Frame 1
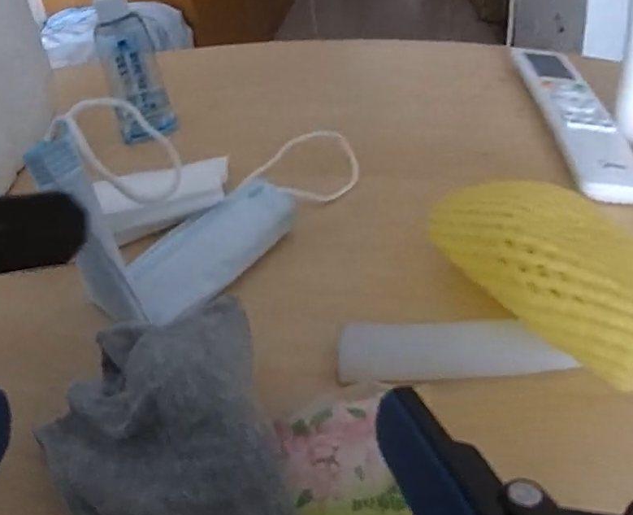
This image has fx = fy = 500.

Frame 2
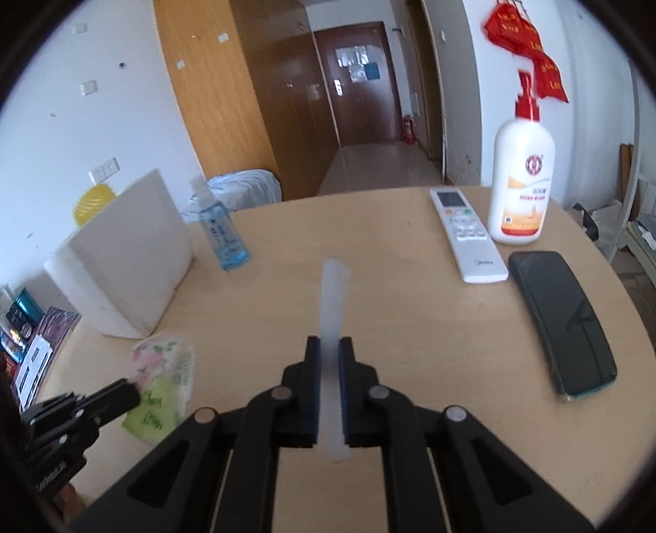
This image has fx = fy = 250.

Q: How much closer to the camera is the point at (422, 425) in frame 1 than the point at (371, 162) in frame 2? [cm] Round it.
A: 267
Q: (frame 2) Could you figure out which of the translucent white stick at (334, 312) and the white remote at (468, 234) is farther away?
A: white remote
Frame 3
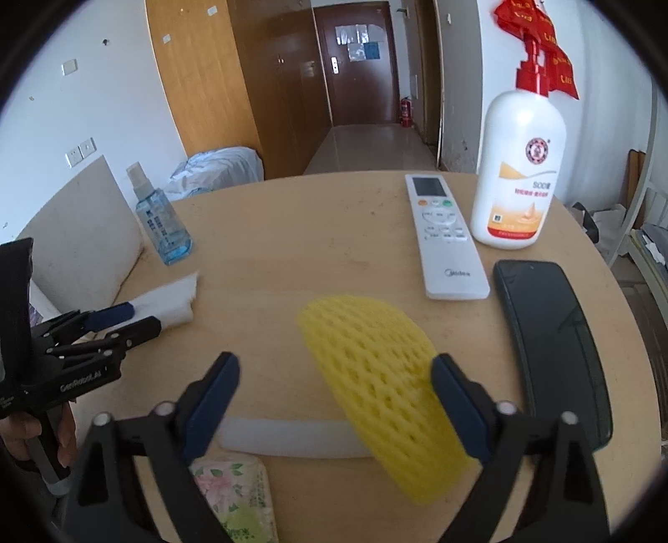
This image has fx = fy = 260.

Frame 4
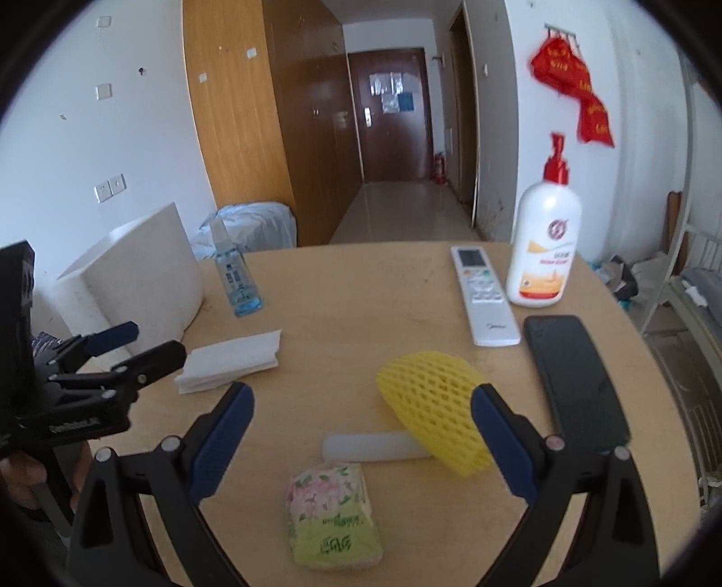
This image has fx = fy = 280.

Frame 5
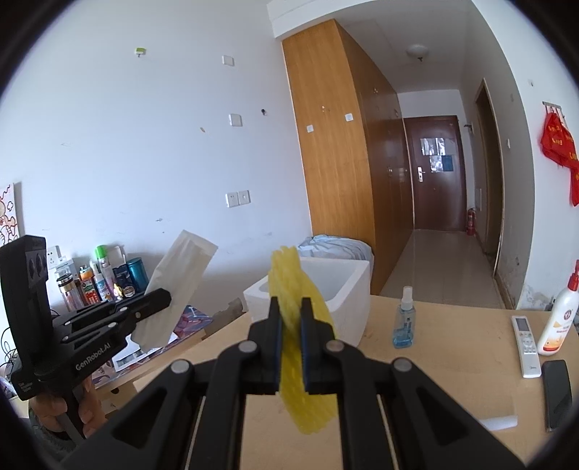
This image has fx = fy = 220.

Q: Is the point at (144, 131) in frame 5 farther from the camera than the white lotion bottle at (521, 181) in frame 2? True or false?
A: True
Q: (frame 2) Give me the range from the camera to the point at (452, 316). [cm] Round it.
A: 19
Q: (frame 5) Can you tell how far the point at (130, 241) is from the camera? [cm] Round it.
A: 84
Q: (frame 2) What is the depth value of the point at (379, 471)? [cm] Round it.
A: 12
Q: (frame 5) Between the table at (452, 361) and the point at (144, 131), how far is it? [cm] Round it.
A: 140
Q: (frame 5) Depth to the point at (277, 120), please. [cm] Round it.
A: 154
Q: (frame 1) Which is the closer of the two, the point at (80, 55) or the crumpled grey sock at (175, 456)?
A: crumpled grey sock at (175, 456)
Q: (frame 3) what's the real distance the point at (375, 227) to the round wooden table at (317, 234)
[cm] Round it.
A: 6
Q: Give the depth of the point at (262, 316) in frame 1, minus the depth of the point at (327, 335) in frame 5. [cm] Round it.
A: 12
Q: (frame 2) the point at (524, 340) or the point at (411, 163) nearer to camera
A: point at (524, 340)
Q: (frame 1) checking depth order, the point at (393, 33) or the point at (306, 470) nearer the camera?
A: point at (306, 470)
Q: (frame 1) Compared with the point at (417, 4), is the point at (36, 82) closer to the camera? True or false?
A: True
